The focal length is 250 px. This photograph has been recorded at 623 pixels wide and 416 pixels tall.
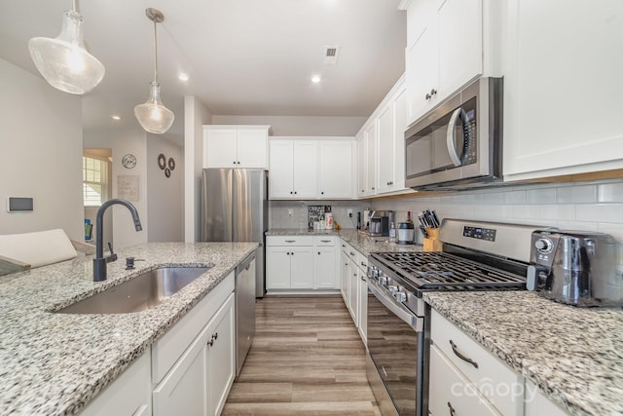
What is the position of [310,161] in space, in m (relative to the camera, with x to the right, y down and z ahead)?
(-0.02, -0.71, 3.80)

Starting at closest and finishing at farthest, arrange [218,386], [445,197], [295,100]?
[218,386] < [445,197] < [295,100]

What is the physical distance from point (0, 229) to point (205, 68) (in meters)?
2.73

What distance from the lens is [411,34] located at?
1.67 metres

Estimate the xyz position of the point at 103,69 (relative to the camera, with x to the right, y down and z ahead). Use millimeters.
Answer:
(-1232, -819, 1475)

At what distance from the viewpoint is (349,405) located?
5.23 ft

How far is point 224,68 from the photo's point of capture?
270 centimetres

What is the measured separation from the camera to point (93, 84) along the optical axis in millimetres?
1470

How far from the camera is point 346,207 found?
4156 millimetres

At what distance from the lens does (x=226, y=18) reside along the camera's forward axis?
1971mm

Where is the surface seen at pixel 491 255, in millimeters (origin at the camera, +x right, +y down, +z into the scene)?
(965, 256, 1337)

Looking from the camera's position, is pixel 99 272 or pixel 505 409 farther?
pixel 99 272

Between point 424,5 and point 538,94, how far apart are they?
1.06 metres

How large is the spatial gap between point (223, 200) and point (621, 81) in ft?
11.2

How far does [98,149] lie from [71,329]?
6168 mm

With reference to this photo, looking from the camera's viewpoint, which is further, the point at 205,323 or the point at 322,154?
the point at 322,154

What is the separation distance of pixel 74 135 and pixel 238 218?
8.32 feet

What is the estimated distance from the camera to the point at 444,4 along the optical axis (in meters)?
1.29

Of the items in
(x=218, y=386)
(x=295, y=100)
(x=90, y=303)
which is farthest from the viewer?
(x=295, y=100)

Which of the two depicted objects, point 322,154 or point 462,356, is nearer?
point 462,356

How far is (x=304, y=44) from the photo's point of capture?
2.29 meters

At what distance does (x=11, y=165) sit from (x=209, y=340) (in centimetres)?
332

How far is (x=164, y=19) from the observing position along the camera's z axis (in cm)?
200
